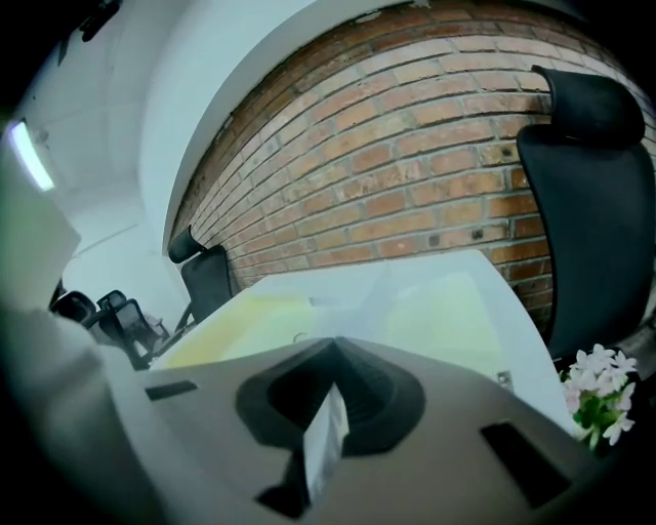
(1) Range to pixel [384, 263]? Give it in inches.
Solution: Around 16.7 inches
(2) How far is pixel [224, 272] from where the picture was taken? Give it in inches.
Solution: Around 32.1 inches
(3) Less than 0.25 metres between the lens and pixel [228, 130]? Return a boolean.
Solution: False
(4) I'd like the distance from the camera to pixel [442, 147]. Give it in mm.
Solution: Around 253 millimetres
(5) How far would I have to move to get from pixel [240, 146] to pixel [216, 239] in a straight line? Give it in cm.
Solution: Around 60.5 centimetres
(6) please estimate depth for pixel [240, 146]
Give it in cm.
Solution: Around 47.3 centimetres
